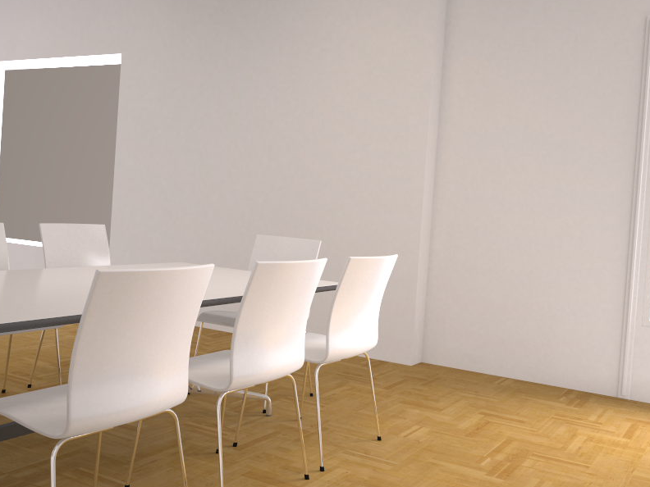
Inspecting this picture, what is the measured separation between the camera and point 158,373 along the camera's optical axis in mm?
2259

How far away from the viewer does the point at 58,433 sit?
6.74ft

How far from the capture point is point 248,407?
4.04 metres

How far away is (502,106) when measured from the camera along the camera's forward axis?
519 cm

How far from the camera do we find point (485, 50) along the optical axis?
5.25 metres

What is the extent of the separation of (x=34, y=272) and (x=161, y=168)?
128 inches

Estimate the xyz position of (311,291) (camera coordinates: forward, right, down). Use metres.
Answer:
(2.93, -0.05, 0.19)

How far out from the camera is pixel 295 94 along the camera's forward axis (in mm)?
5903

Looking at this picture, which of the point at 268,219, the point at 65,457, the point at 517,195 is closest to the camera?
the point at 65,457

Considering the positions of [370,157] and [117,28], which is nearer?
[370,157]

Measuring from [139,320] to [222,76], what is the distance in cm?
451

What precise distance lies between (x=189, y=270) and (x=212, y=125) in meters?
4.34

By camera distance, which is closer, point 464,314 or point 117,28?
point 464,314

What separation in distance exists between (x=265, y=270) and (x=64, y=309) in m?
0.70

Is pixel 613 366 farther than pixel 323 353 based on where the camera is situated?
Yes

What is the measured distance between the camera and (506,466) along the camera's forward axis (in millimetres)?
3345

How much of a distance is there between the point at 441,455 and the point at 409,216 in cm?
228

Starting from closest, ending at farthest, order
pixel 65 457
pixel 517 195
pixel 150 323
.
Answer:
pixel 150 323, pixel 65 457, pixel 517 195

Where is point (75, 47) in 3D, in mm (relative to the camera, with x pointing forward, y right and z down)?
(7260, -2479, -1959)

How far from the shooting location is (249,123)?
6153 mm

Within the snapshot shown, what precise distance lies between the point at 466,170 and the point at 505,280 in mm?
861

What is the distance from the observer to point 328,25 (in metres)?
5.73

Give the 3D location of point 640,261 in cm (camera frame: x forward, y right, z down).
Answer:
(472, 207, 12)
